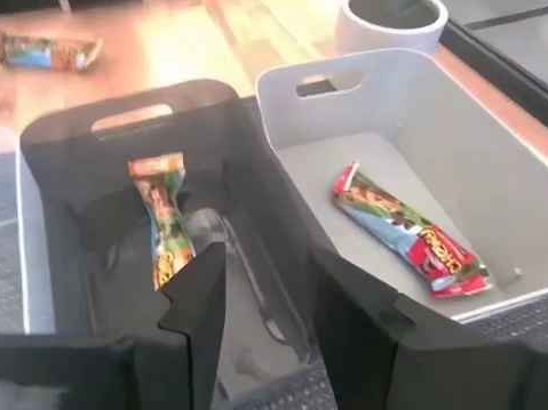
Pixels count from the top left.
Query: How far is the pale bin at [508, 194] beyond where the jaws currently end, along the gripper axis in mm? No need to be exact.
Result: 135 mm
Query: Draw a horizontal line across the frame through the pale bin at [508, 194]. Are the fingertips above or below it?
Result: below
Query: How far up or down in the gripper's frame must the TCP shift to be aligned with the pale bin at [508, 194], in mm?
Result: 23 mm down
